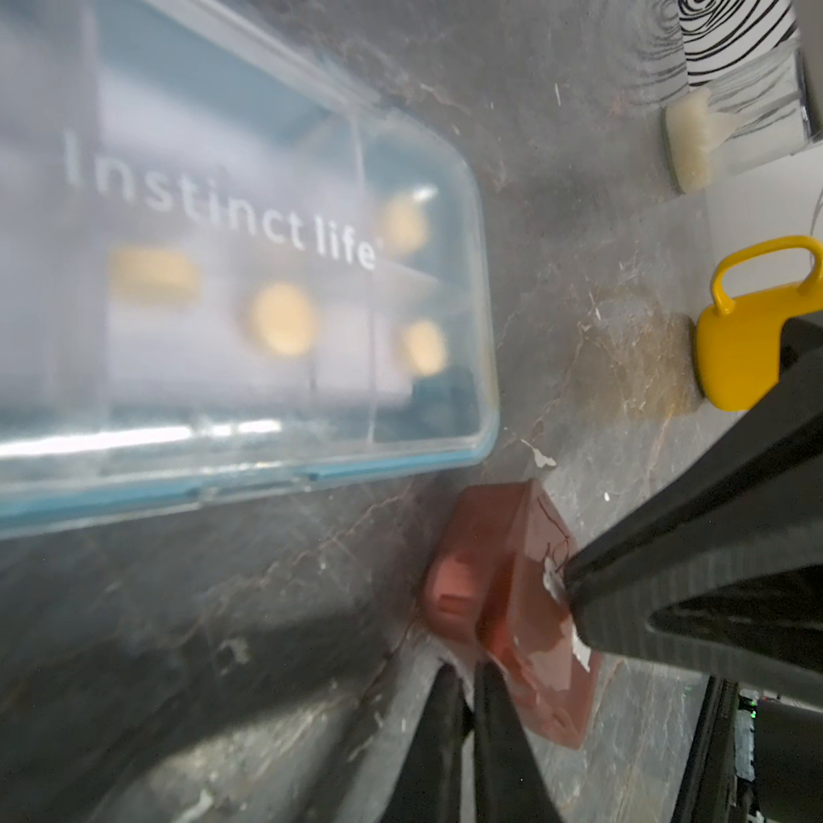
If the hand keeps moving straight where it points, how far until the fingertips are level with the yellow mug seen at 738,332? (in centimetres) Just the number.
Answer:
25.3
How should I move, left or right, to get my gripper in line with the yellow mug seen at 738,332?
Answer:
right
